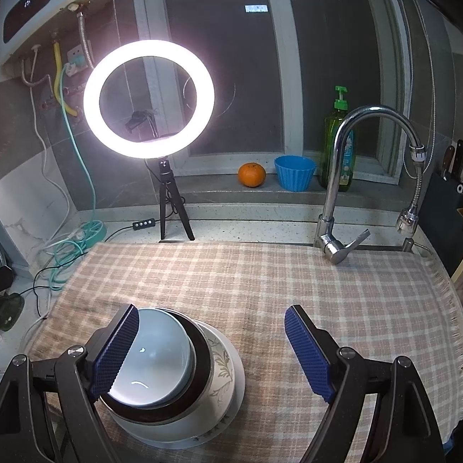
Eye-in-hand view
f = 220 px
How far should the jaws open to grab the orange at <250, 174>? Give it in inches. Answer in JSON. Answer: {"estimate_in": 2.9}
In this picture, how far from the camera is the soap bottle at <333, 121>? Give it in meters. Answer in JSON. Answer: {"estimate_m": 0.408}
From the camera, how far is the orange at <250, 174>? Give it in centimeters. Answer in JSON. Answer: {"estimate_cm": 54.2}
